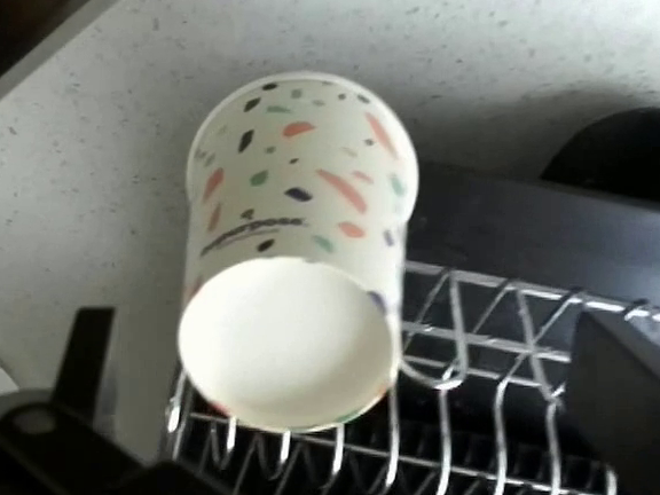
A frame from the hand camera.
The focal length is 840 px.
How far apart are the surface at <478, 20> and the surface at <507, 71> in real space, point to point? A rough figure will do.
About 3 cm, straight-line.

Could you estimate how far the surface at <638, 52> is from the camera? A rough figure will do.
Approximately 38 cm.

Relative to the camera, is the surface at <398, 403> nearer than the surface at <507, 71>?
no

Could you estimate how far the surface at <478, 20> is from the camera? A rough figure will do.
Somewhere near 37 cm.

Work out how far the surface at <392, 243> is from the camera's viewpoint. A rough figure will do.
It's about 25 cm away.

camera to the surface at <111, 460> longer than camera to the surface at <335, 13>?
no

Calculate the distance from the surface at <638, 52> to the surface at <392, 243>. A rough figure will do.
About 19 cm, straight-line.

